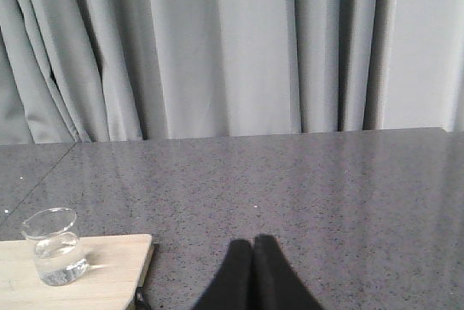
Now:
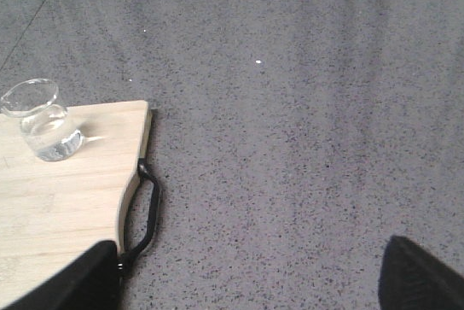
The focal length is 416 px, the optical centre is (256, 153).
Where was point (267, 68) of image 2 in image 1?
[263, 212]
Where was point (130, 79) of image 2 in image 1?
[137, 217]
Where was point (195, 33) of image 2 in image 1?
[201, 181]
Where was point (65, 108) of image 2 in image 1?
[77, 236]
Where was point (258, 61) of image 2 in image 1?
[255, 206]
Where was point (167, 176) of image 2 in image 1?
[162, 306]
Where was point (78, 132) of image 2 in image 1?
[84, 260]
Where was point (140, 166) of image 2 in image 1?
[137, 295]
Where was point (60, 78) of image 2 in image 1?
[73, 213]
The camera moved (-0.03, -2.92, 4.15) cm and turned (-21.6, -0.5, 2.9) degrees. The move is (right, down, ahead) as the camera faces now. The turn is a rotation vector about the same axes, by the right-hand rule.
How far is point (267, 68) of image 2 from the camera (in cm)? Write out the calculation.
In image 1: (263, 212)
Lens distortion: small
With the camera's turn undone = (263, 212) rotated by (21.6, 0.5, -2.9) degrees = (266, 52)
Parallax in y = 52 − 68 = -16 px
Pixels from centre = 52 − 153 = -101 px
Depth = (focal length × move down − pixels from centre × move ahead) ÷ parallax = (416 × (-2.92) − (-101) × 4.15) ÷ (-16) = (-1214.72 − (-419.15)) ÷ (-16) = -795.57 ÷ (-16) = 49.7 cm
